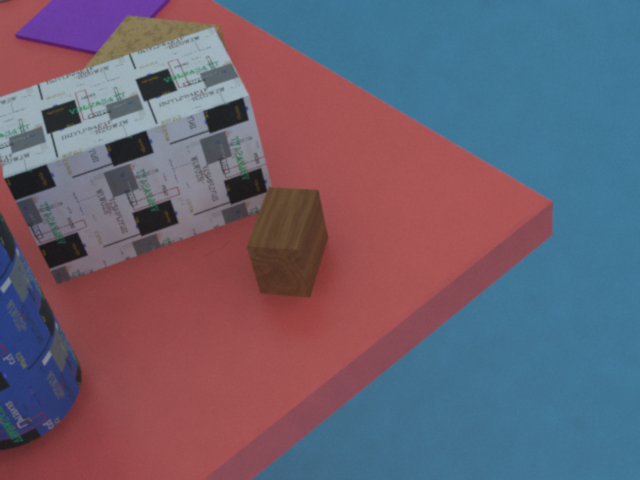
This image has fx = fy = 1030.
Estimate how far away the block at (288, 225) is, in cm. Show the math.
Physical span ≈ 5.4 cm
Opposite edges: (283, 294), (291, 188)
Span in pixels = √((291 − 283)² + (294 − 188)²) = 106 px
Distance = focal length × physical span ÷ span in pixels = 1030 × 5.4 ÷ 106 = 52.5 cm
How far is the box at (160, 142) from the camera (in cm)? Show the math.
Physical span ≈ 12.7 cm
Opposite edges: (13, 196), (252, 110)
Span in pixels = √((252 − 13)² + (196 − 110)²) = 254 px
Distance = focal length × physical span ÷ span in pixels = 1030 × 12.7 ÷ 254 = 51.5 cm
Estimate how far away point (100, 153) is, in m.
0.51
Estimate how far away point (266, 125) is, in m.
0.63
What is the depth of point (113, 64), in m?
0.55
